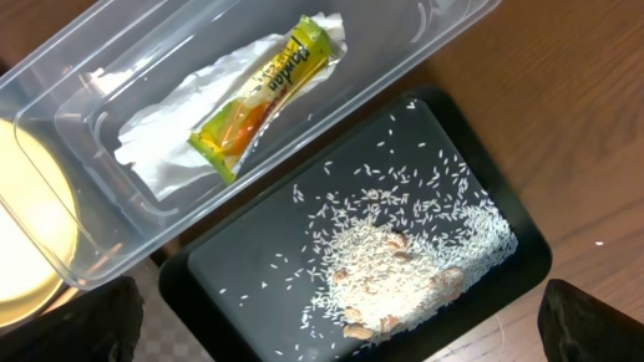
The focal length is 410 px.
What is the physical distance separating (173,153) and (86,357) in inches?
10.16

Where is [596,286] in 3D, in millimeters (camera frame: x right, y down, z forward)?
(248, 96, 358)

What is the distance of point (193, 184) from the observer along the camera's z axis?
33.9 cm

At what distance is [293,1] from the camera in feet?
1.043

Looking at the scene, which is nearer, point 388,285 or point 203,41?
point 203,41

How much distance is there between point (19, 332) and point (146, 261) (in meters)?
0.311

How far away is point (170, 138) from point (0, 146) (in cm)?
10.5

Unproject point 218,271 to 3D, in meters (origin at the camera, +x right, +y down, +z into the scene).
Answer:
(-0.090, 0.079, 0.360)

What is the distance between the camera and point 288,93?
1.002 ft

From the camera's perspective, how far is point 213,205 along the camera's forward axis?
0.322m

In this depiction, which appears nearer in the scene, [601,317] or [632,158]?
[601,317]

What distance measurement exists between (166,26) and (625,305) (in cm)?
46.8

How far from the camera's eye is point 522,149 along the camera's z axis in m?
0.339

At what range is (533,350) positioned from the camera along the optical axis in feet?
1.212

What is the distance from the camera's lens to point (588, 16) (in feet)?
1.050

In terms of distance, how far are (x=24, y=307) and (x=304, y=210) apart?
0.258m

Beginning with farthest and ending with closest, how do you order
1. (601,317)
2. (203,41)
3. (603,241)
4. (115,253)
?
(603,241)
(203,41)
(115,253)
(601,317)

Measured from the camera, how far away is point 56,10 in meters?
0.325

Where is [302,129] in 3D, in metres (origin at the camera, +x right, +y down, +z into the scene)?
(-0.016, -0.042, 0.332)

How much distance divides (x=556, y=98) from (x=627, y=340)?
31.8cm

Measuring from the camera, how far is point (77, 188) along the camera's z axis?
12.87 inches

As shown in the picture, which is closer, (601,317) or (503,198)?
(601,317)

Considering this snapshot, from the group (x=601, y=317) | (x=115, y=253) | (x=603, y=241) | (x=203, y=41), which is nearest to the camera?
(x=601, y=317)
